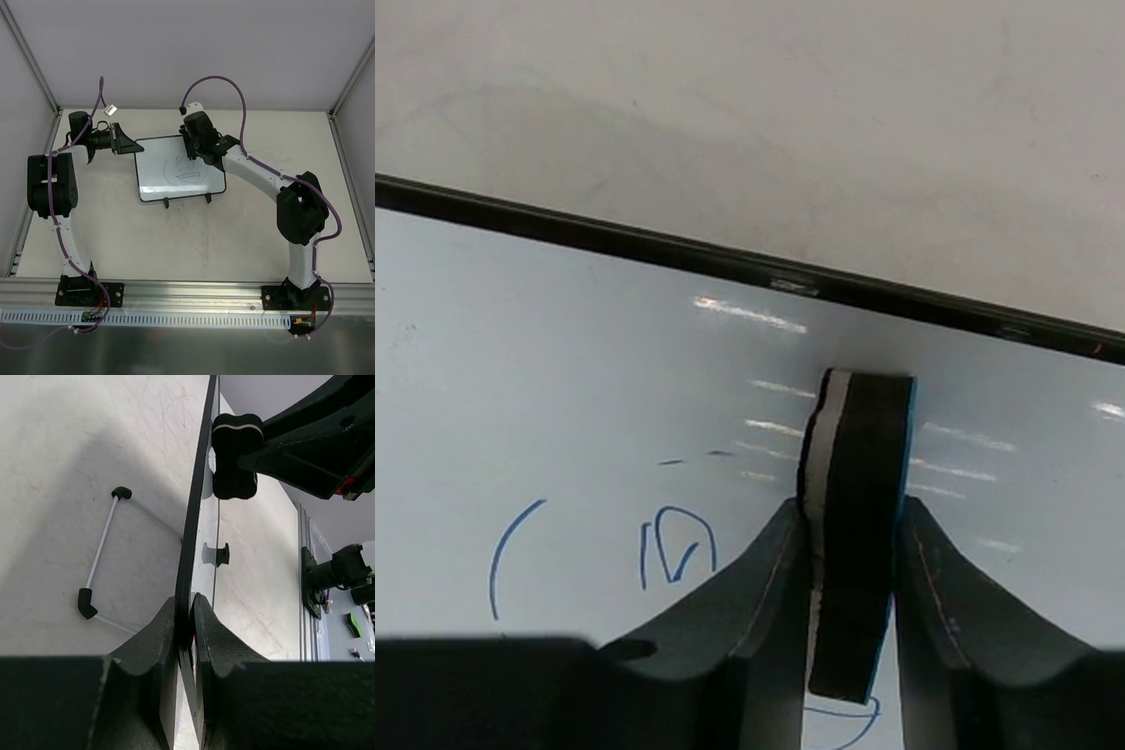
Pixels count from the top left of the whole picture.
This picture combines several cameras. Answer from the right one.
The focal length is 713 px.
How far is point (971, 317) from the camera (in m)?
0.148
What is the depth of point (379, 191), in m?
0.145
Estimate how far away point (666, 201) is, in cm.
30.0
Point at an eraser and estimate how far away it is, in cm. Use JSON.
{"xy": [860, 516], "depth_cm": 12.9}
